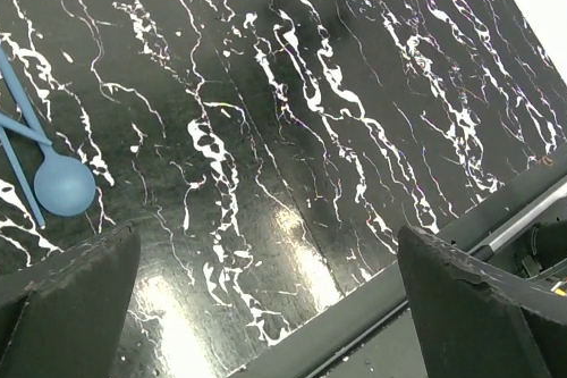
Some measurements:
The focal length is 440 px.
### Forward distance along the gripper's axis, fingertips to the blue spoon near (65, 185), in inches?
About 4.9 in along the axis.

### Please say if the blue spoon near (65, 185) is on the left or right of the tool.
The blue spoon near (65, 185)? left.

